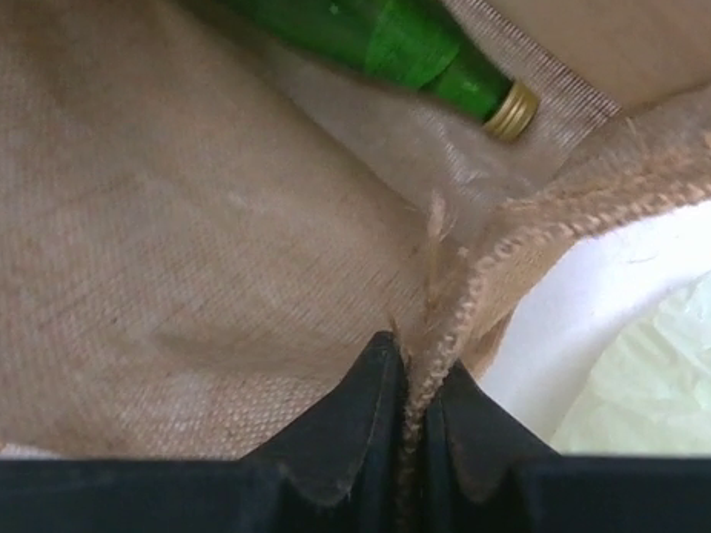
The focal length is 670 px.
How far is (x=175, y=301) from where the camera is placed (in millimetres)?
251

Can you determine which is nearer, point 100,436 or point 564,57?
point 100,436

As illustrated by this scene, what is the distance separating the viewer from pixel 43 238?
231 mm

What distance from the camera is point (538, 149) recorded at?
0.331 metres

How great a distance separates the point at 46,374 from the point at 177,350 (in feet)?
0.136

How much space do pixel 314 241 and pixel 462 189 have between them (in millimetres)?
88

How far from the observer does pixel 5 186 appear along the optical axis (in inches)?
9.06

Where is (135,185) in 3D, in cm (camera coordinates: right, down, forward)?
(-8.3, -3.1, 26.3)

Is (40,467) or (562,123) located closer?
(40,467)

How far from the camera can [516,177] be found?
1.087ft

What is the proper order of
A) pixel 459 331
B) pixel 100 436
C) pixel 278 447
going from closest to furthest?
pixel 278 447 → pixel 459 331 → pixel 100 436

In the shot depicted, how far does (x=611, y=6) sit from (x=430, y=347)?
20.9cm

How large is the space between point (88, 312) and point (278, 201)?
0.303ft

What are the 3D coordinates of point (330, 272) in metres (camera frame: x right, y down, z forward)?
(-0.010, 0.003, 0.286)

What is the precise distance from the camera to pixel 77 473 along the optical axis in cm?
3.4

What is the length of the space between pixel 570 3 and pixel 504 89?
0.171ft

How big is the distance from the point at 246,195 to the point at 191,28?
93mm

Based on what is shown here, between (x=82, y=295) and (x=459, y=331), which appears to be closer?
(x=459, y=331)

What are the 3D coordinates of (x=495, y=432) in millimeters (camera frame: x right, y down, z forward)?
(19, 22, 89)

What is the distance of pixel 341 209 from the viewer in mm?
306

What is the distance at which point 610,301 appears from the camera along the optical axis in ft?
1.108

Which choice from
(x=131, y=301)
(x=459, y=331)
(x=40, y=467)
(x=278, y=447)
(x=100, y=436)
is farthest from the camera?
(x=131, y=301)

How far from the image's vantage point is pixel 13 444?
20.5 cm
